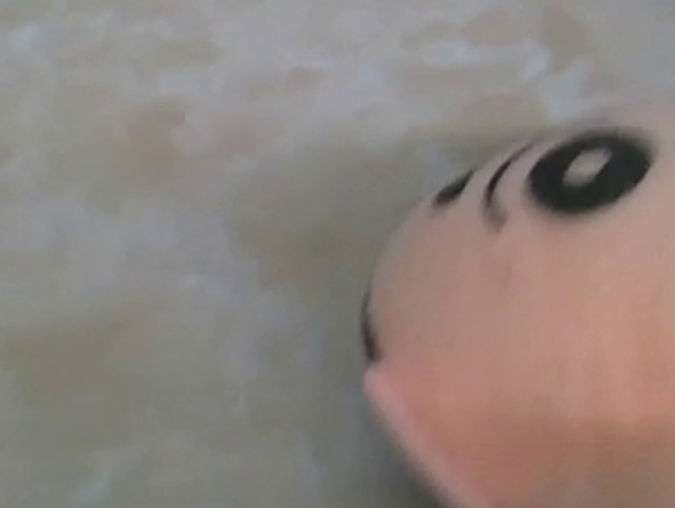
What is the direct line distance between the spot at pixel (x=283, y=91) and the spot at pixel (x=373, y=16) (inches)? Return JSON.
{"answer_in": 2.0}
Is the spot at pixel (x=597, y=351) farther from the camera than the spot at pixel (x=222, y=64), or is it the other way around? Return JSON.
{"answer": "spot at pixel (x=222, y=64)"}
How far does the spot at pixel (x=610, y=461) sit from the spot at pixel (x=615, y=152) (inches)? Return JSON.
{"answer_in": 2.0}
